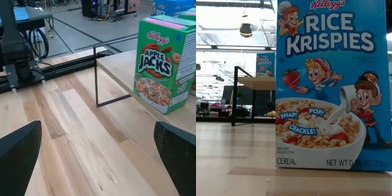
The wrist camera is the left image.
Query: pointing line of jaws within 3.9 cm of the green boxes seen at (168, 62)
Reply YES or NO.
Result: NO.
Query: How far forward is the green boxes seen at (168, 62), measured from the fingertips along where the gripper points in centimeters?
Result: 13 cm.
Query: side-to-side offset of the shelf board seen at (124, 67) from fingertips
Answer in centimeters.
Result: Right 8 cm.
